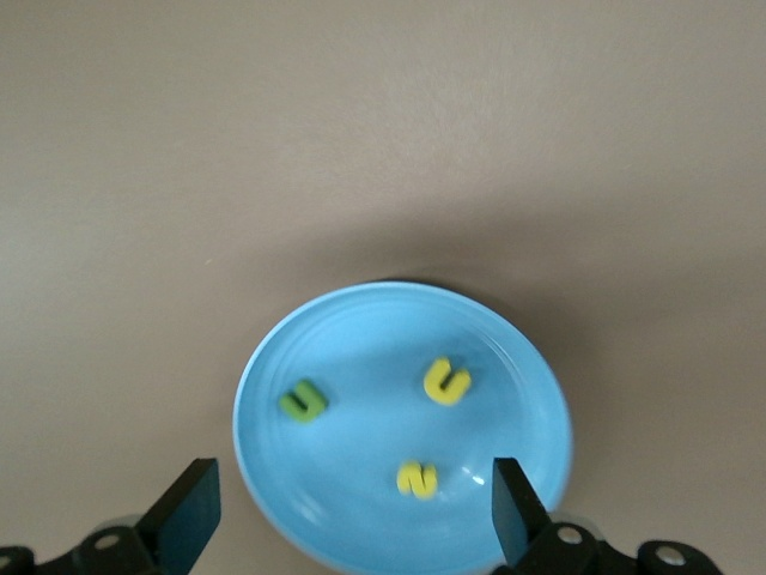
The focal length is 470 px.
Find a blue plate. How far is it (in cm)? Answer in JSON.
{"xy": [359, 462], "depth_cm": 29.5}
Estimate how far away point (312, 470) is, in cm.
29.8
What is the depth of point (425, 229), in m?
0.262
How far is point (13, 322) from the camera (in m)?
0.304
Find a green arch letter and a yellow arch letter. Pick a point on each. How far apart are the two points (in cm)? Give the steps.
Green arch letter: at (303, 401), depth ~ 28.9 cm
Yellow arch letter: at (448, 381), depth ~ 27.4 cm
Difference across the image ~ 9.0 cm
Depth difference = 28.9 - 27.4 = 1.5 cm
Total distance = sqrt(difference across the image**2 + depth difference**2) = sqrt(9.0**2 + 1.5**2) = 9.1 cm
